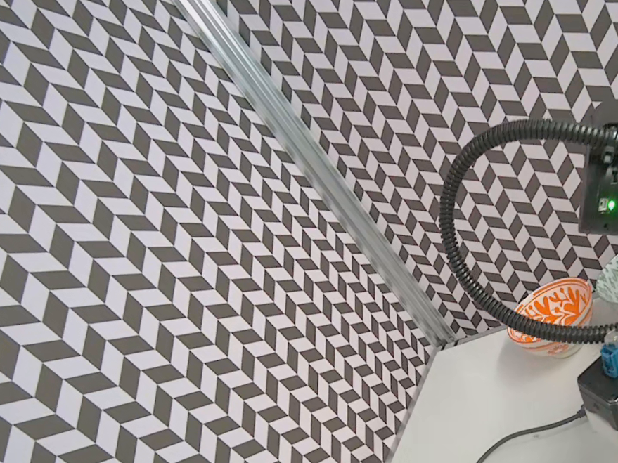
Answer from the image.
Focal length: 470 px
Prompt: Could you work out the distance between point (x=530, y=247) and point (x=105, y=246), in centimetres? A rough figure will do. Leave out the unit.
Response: 53

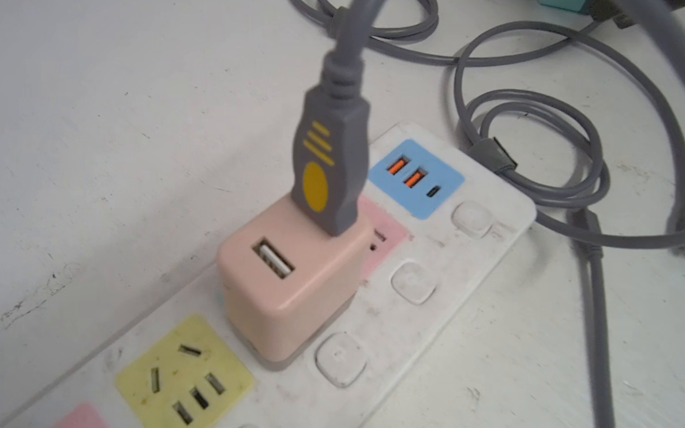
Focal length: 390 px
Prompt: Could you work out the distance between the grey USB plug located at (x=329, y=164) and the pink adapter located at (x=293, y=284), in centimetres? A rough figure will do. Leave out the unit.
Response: 3

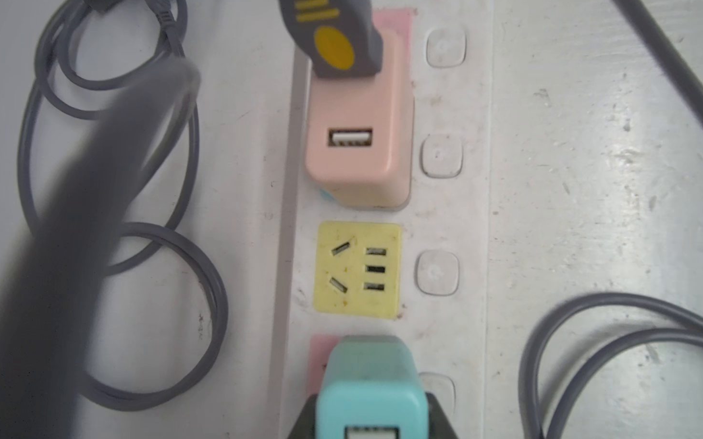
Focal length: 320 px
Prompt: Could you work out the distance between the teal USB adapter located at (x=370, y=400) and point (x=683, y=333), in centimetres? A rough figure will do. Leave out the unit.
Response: 13

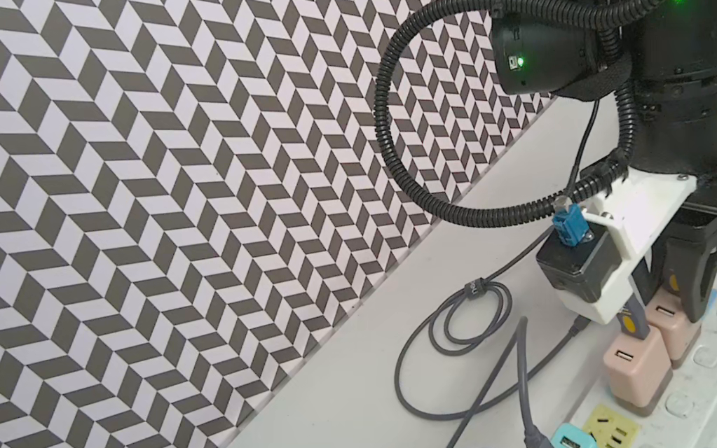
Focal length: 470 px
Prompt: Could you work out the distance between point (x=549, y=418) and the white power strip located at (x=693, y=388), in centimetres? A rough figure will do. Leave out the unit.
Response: 11

